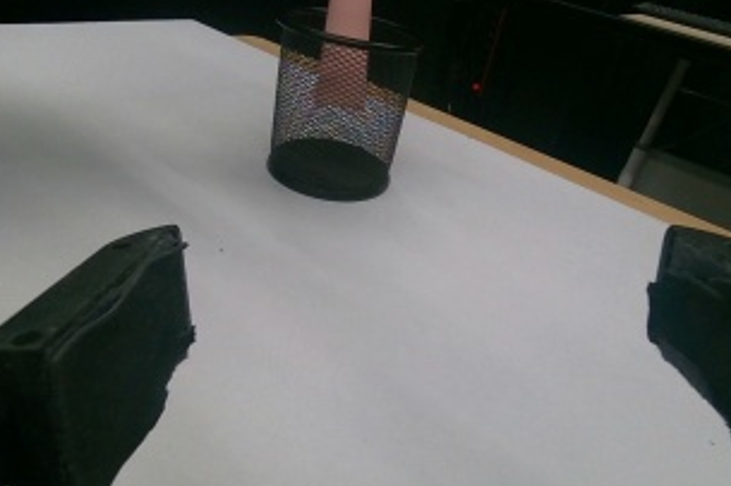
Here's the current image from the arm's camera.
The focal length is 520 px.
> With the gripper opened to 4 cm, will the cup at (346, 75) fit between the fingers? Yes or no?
no
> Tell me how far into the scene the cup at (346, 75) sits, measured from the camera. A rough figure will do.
0.29 m
